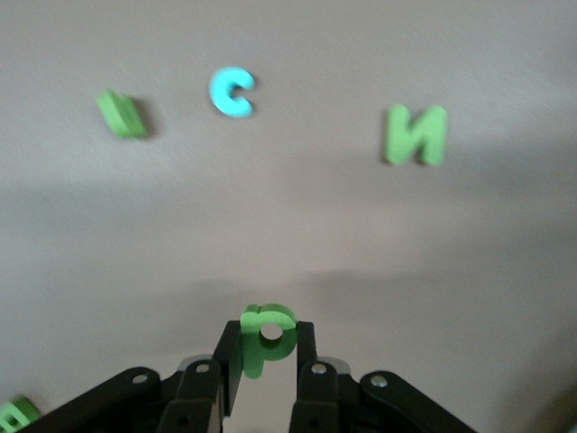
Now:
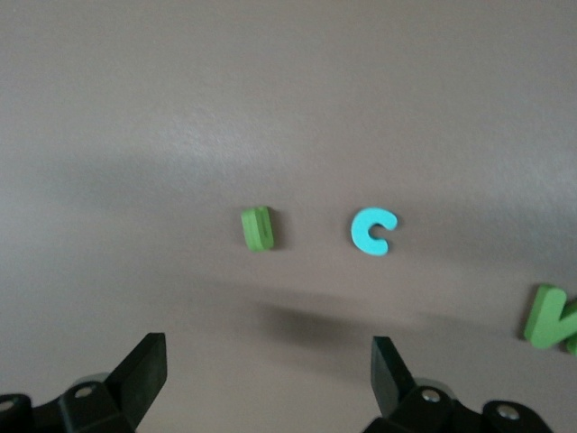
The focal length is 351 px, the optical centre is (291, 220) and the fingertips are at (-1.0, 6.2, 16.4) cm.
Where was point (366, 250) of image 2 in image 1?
[229, 111]
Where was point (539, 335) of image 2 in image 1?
[395, 150]
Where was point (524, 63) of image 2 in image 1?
out of view
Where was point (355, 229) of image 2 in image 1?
[214, 91]
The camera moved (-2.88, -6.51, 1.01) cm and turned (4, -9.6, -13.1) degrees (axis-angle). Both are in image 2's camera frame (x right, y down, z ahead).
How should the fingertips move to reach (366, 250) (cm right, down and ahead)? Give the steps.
In image 1: (229, 111)
Lens distortion: small
With the camera's turn undone = (229, 111) rotated by (-4, 9.6, 13.1) degrees = (311, 134)
Parallax in y = 134 - 250 = -116 px
Pixels from centre = 134 - 220 = -86 px
Depth = (focal length * move down - pixels from centre * move ahead) / parallax = (351 * (-6.51) - (-86) * 1.01) / (-116) = (-2285.01 - (-86.86)) / (-116) = -2198.15 / (-116) = 18.9 cm
Right of the camera = (x - centre x) * depth / focal length = (366 - 291) * 18.9 / 351 = 4.0 cm
Down from the camera = (y - centre y) * depth / focal length = (250 - 220) * 18.9 / 351 = 1.6 cm
From the fingertips = (right, down, depth) - fingertips = (4.0, 1.6, 18.9) - (-1.0, 6.2, 16.4) = (5.0, -4.6, 2.5) cm
Between the fingers? no
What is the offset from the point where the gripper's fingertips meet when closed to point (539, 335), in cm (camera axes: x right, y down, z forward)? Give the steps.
In image 1: (395, 150)
Lens distortion: small
With the camera's turn undone = (395, 150) rotated by (-4, 9.6, 13.1) degrees = (473, 205)
Parallax in y = 205 - 335 = -130 px
Pixels from centre = 205 - 220 = -15 px
Depth = (focal length * move down - pixels from centre * move ahead) / parallax = (351 * (-6.51) - (-15) * 1.01) / (-130) = (-2285.01 - (-15.15)) / (-130) = -2269.86 / (-130) = 17.5 cm
Right of the camera ~ 12.5 cm
Down from the camera ~ 5.8 cm
From the fingertips = (right, down, depth) - fingertips = (12.5, 5.8, 17.5) - (-1.0, 6.2, 16.4) = (13.5, -0.4, 1.1) cm
Between the fingers? no
